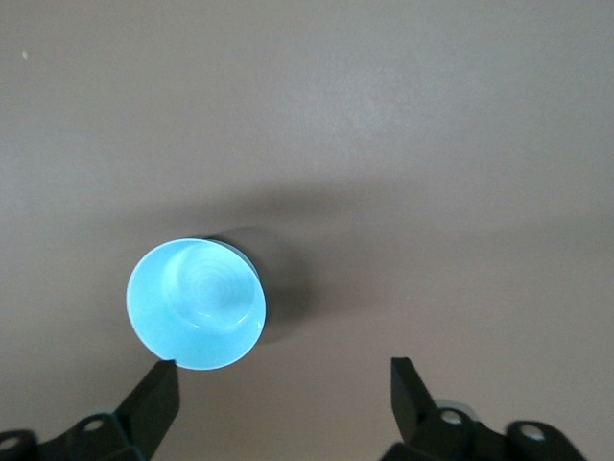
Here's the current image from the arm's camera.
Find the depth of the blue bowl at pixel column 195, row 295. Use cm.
about 36.3 centimetres
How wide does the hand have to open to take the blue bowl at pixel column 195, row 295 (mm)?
about 120 millimetres
